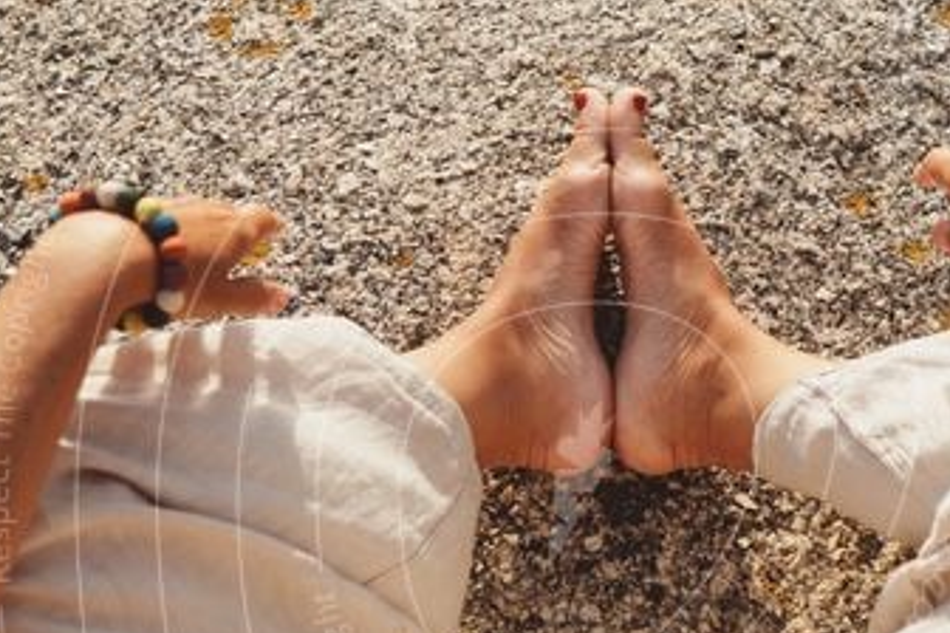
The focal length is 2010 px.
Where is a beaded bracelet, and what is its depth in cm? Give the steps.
Position in the image: (156, 235)
Edges: (108, 187), (176, 317)
Size in the image = sqrt((176 - 108)**2 + (317 - 187)**2) = 147 px
Actual size ~ 7.2 cm
Distance from the camera = focal length * actual size / size in the image = 2010 * 7.2 / 147 = 98.4 cm
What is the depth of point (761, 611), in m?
1.06
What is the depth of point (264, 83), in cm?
112.3
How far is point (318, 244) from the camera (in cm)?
109.9
